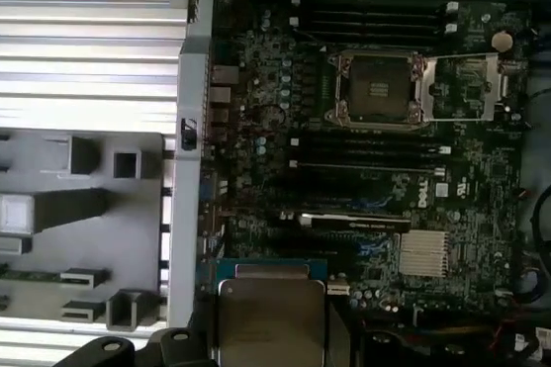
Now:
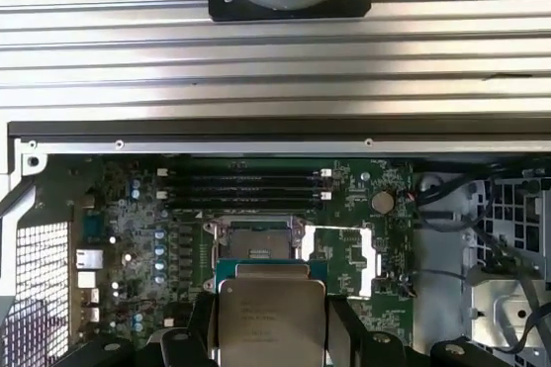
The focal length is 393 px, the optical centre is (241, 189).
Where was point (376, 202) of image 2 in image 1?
[495, 40]
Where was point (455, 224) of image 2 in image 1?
out of view
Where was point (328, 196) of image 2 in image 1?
[454, 28]
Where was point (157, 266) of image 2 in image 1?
[283, 93]
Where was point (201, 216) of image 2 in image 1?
[325, 49]
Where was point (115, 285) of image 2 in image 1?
[241, 109]
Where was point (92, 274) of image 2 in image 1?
[228, 89]
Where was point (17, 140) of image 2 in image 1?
out of view
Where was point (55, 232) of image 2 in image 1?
hidden
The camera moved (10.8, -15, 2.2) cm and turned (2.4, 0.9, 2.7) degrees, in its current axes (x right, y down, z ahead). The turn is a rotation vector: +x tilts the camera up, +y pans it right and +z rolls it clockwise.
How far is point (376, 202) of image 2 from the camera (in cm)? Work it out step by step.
In image 1: (495, 40)
Lens distortion: small
Without the rotation = (495, 40) rotated by (-2.4, -0.9, -2.7) degrees = (476, 49)
Disparity in y = 49 − 202 = -153 px
Pixels from centre = 49 − 189 = -140 px
Depth = (focal length × move down − pixels from centre × move ahead) / disparity = (393 × (-15) − (-140) × 2.2) / (-153) = (-5895 − (-308)) / (-153) = -5587 / (-153) = 36.5 cm
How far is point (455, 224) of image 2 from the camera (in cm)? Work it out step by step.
In image 1: out of view, so can't triangulate
Estimated depth ≈ 37.8 cm
